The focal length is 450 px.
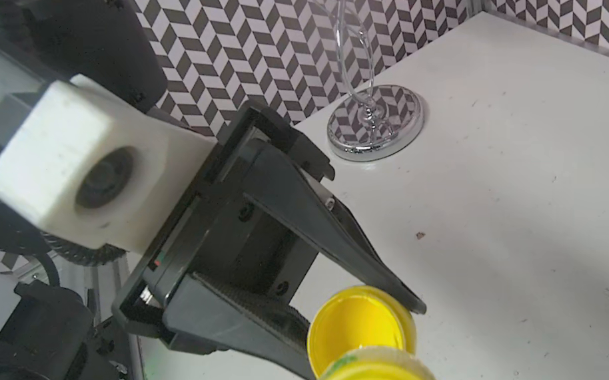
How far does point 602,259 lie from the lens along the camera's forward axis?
1.333 ft

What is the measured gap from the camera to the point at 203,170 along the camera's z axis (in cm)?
19.0

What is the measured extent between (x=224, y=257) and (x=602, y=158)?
1.606ft

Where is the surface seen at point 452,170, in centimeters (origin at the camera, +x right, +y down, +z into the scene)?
(19.2, -2.4, 55.3)

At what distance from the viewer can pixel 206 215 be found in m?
0.18

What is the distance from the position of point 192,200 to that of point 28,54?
80 mm

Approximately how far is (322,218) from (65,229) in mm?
84

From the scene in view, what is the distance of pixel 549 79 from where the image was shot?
0.62 metres

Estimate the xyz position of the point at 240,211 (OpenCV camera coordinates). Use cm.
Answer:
(-2.5, 0.8, 19.0)

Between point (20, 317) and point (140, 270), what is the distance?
297mm

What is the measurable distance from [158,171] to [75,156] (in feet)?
0.11

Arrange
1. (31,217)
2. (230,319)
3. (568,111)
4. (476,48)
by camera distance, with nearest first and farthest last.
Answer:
(31,217) < (230,319) < (568,111) < (476,48)

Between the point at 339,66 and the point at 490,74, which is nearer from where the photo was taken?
the point at 339,66

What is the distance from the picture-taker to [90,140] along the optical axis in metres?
0.11

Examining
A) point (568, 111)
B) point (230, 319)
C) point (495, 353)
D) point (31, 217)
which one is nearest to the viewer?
point (31, 217)

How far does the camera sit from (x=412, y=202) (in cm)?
53.7

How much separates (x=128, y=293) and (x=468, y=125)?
527 millimetres

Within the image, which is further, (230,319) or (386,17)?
(386,17)

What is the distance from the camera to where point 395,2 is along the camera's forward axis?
74.3 centimetres

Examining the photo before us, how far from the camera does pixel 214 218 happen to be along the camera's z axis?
17.7cm

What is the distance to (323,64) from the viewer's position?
0.76 meters

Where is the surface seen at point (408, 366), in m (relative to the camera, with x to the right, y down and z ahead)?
(0.023, 0.035, 0.094)

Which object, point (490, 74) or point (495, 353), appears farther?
point (490, 74)
